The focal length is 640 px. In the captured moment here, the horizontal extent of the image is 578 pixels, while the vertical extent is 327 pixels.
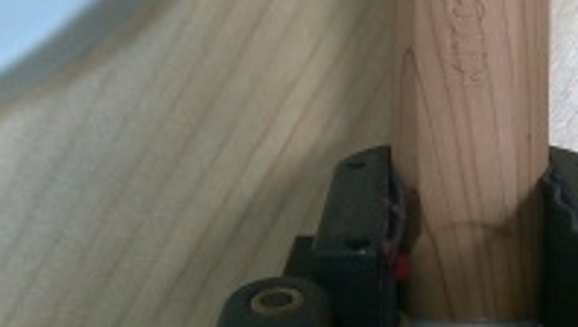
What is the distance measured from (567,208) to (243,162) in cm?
6.1

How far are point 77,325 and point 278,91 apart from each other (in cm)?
5.6

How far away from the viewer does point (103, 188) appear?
121mm

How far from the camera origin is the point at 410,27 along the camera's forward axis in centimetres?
8.4

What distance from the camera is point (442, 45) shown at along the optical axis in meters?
0.081

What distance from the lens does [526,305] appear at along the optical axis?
3.23 inches

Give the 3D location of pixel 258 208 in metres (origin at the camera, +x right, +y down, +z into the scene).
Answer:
(-0.005, 0.008, 0.118)

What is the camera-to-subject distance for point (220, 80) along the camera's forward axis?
4.62 inches

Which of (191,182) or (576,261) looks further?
(191,182)

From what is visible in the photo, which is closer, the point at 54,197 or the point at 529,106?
the point at 529,106

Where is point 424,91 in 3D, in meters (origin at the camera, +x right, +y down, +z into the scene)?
(0.018, -0.010, 0.083)

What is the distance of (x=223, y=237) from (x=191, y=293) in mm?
12

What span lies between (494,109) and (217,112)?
5.4 cm

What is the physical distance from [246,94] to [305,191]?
0.066ft

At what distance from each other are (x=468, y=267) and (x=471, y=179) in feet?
0.039

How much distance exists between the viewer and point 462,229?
8.2 centimetres

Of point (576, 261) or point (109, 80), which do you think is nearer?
point (576, 261)

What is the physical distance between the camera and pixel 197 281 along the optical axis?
0.120 meters

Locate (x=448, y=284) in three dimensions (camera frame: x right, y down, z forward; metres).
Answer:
(0.021, 0.016, 0.082)

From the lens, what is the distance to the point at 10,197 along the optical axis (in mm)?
122

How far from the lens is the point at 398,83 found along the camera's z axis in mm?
87
